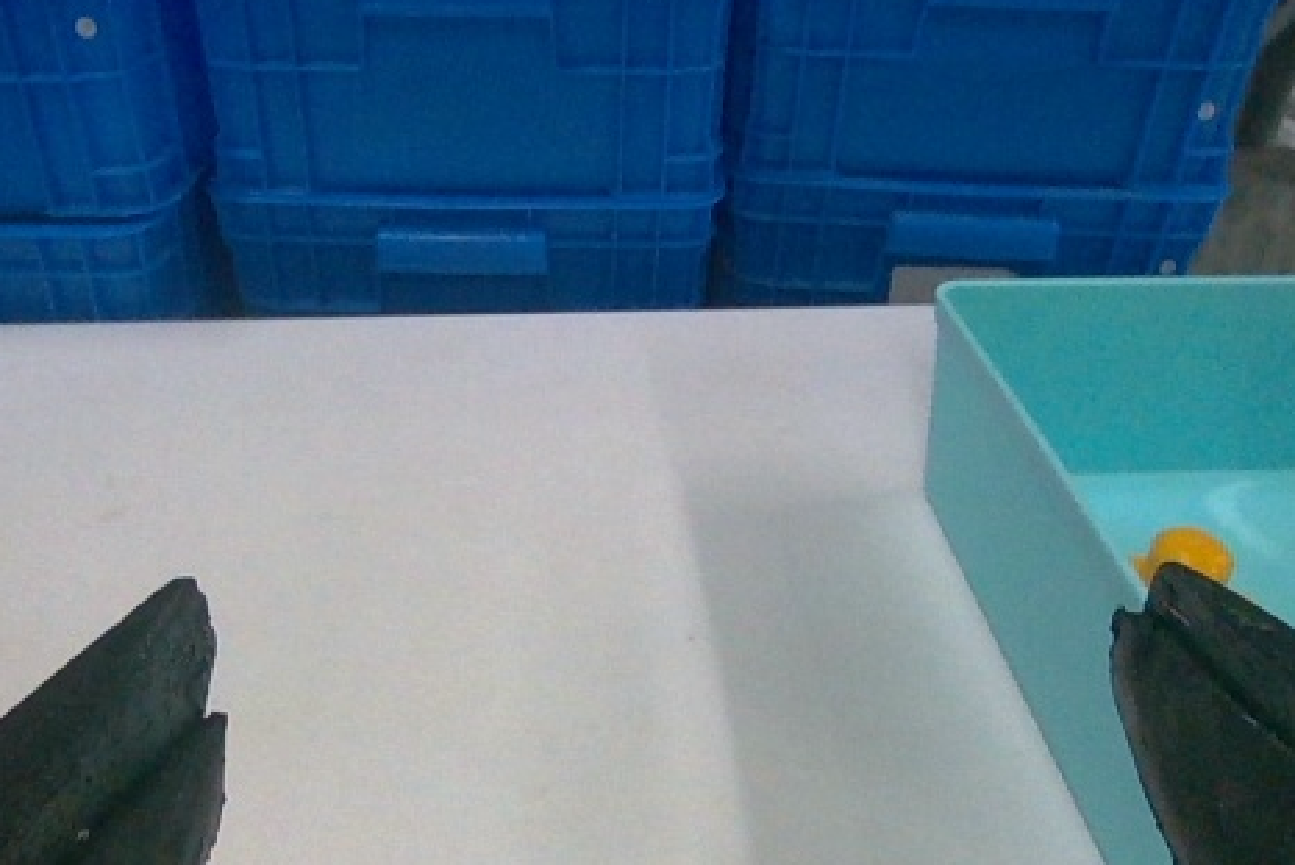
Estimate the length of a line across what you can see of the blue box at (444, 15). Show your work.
True size ≈ 29.0 cm
Edges: (201, 15), (726, 15)
Apparent size = 726 - 201 = 525 px
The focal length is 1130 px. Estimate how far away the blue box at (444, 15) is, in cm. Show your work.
Distance = focal length · true size / apparent size = 1130 · 29.0 / 525 = 62.4 cm
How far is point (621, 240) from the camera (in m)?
0.690
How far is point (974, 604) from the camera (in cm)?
44.9
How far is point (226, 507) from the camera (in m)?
0.503
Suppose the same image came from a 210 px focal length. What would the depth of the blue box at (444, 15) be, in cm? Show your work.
Distance = focal length · true size / apparent size = 210 · 29.0 / 525 = 11.6 cm
